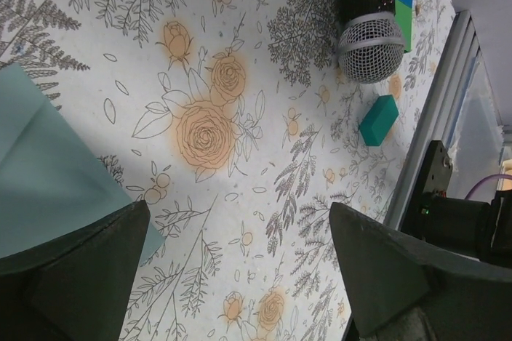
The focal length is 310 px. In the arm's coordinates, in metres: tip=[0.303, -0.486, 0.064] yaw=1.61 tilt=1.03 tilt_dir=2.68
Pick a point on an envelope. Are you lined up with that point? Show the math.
Envelope: at (24, 187)
Spot straight below the gripper: (187, 199)
Offset right in the picture ≈ -0.081 m
Offset up in the picture ≈ 0.010 m
Picture right, in the arm's axes = (cos(yaw), sin(yaw)) = (cos(1.61), sin(1.61)) = (-0.039, 0.999)
Picture up, in the arm's axes = (-sin(yaw), cos(yaw)) = (-0.999, -0.039)
Move = offset right × picture right + offset up × picture up = -0.081 × (-0.039, 0.999) + 0.010 × (-0.999, -0.039) = (-0.007, -0.081) m
Target = tip + move = (0.303, -0.486) + (-0.007, -0.081) = (0.296, -0.567) m
Distance to move = √((-0.007)² + (-0.081)²) = 0.081 m
Lined up (within 0.02 m)? 0.081 ≥ 0.02, so no
